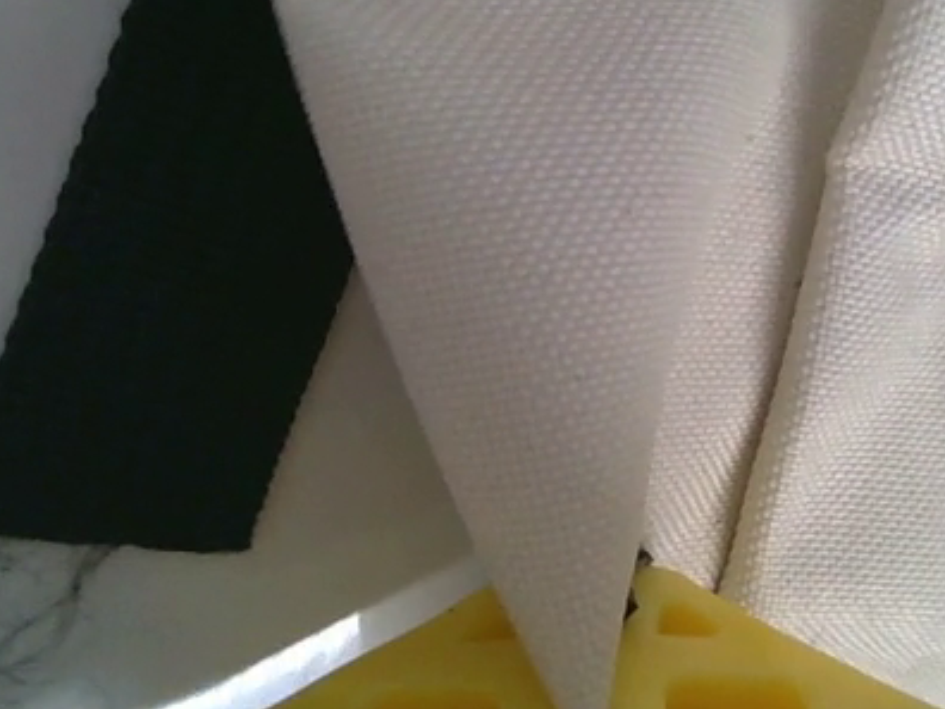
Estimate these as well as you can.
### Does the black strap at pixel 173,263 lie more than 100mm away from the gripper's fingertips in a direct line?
no

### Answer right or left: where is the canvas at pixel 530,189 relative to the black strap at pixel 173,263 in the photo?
right

